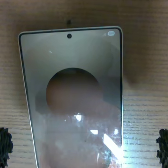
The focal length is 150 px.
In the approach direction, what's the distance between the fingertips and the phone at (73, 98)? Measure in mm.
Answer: ~35mm
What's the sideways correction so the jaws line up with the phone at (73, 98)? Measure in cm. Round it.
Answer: left 1cm
